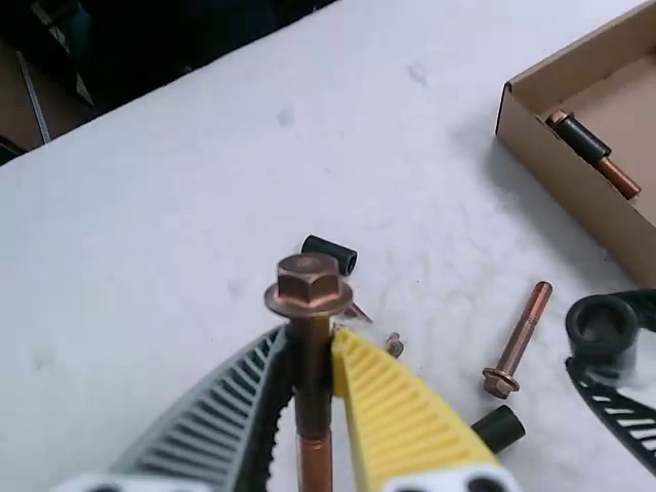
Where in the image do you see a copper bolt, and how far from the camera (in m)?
(308, 289), 0.108 m

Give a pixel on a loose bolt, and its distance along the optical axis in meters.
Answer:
(518, 340), 0.272 meters

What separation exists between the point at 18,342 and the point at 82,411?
83mm

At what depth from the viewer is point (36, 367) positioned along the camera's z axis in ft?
1.128

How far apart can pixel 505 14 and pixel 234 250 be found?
302mm

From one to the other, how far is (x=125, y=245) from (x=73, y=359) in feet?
0.303

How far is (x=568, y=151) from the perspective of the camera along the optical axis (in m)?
0.291

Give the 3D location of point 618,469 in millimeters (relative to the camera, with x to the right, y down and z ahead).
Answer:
(153, 118, 244)

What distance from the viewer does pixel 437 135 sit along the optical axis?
1.150ft

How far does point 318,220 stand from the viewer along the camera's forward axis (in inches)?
13.63

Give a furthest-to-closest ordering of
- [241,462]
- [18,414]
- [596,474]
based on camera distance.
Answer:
[18,414] → [596,474] → [241,462]

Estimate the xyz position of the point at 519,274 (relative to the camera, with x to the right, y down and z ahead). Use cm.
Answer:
(12.3, 1.7, 30.2)

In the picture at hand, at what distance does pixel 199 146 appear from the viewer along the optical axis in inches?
15.60

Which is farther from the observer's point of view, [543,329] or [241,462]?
[543,329]

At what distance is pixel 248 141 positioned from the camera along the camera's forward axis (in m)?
0.386

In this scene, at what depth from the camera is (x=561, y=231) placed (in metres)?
0.307

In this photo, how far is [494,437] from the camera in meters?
0.249

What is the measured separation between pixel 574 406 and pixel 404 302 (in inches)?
4.44

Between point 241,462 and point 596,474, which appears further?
point 596,474
